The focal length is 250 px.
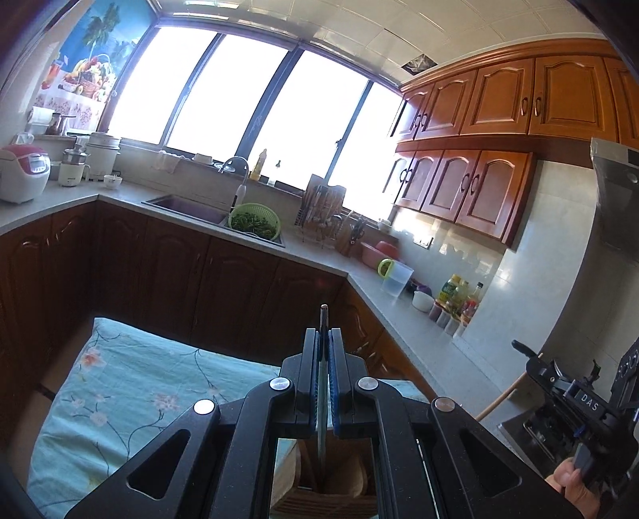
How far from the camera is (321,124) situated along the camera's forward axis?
150.5cm

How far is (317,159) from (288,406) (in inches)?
67.07

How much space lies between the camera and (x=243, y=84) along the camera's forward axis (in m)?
1.341

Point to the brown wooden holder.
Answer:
[332, 491]

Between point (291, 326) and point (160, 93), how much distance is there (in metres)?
1.900

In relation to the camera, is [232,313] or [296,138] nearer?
[232,313]

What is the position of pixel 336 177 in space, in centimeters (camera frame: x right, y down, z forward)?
(13.2, -66.0, 165.2)

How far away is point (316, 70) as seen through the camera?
54.19 inches

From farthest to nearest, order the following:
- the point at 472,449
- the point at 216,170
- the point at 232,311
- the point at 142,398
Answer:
1. the point at 216,170
2. the point at 232,311
3. the point at 142,398
4. the point at 472,449

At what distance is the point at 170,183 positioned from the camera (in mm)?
1437

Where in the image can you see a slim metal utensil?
[322, 359]

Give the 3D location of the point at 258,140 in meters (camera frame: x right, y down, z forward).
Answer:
(-0.390, -0.878, 1.472)

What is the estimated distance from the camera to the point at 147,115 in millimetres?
1270

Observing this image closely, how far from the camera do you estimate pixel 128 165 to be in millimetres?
1325

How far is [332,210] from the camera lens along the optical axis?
1606mm

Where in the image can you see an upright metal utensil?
[322,383]

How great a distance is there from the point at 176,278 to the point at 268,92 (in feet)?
4.394

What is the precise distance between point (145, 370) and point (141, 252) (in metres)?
0.850

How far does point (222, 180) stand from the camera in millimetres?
1497

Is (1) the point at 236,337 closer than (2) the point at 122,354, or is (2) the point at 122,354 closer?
(2) the point at 122,354
